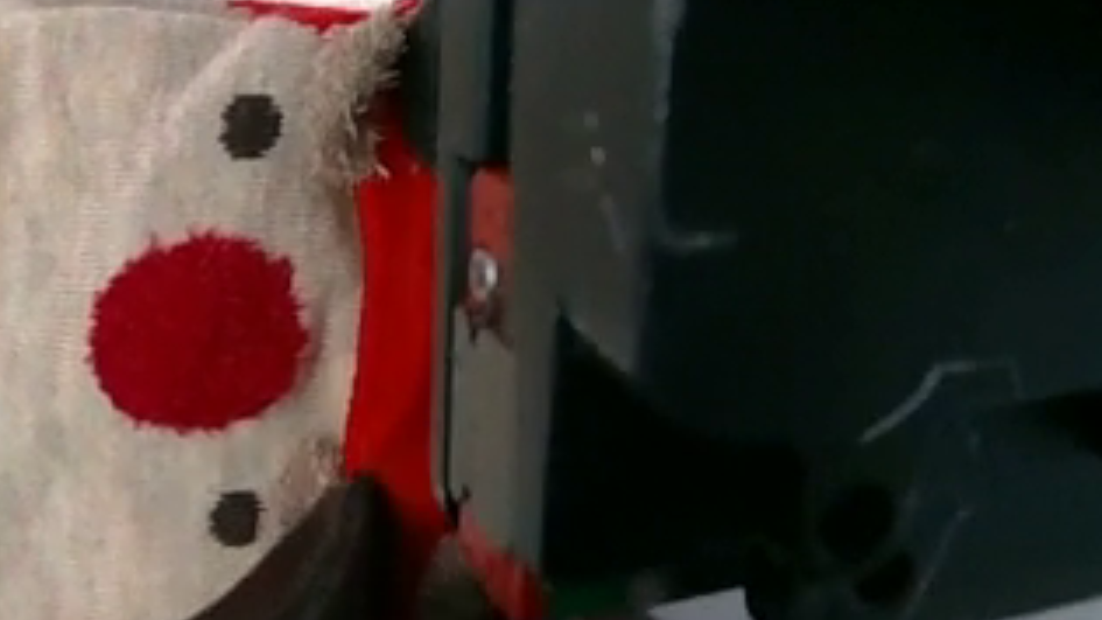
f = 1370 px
Exceeds 6 cm in width: the red nose? True or false?
False

